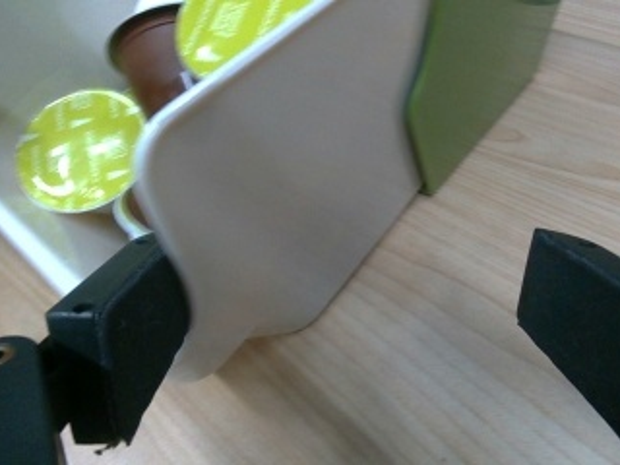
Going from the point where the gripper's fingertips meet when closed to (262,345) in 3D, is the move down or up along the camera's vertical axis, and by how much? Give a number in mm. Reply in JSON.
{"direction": "down", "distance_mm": 37}

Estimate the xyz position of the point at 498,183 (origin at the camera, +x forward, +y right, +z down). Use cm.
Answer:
(19.9, 9.0, -2.3)

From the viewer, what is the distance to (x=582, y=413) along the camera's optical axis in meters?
0.135

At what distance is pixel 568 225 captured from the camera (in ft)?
0.589

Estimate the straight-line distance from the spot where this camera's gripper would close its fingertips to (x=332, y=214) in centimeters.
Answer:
2.4

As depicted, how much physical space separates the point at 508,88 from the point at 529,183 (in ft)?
0.171

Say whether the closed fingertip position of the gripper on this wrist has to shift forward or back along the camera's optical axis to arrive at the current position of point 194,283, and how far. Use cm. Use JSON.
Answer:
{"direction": "back", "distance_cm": 3.0}

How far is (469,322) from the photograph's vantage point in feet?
0.517

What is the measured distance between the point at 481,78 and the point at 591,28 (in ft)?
0.551

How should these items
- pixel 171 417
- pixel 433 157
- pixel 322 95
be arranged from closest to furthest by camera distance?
pixel 322 95, pixel 171 417, pixel 433 157

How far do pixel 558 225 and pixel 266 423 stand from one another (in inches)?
5.70

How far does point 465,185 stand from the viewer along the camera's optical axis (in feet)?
0.655

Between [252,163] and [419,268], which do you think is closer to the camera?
[252,163]

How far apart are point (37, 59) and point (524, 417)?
21.9 centimetres

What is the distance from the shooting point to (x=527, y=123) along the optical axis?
0.222 metres

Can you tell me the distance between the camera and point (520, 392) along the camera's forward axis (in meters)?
0.141

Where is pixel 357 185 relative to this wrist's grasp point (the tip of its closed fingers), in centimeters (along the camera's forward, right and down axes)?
(2.5, 0.6, -2.2)

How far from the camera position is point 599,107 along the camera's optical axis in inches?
8.83

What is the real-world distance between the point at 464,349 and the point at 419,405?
1.05 inches

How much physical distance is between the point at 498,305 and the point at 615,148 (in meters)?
0.113

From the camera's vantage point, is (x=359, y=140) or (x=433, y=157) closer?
(x=359, y=140)

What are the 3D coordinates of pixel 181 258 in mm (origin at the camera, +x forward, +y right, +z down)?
(76, -23, 5)

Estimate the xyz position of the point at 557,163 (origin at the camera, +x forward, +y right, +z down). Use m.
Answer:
(0.202, 0.120, -0.033)

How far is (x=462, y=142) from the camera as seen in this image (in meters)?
0.192

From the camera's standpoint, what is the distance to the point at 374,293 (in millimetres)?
170

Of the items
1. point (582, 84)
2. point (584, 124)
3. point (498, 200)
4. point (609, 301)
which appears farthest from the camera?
point (582, 84)

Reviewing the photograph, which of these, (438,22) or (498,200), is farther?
(498,200)
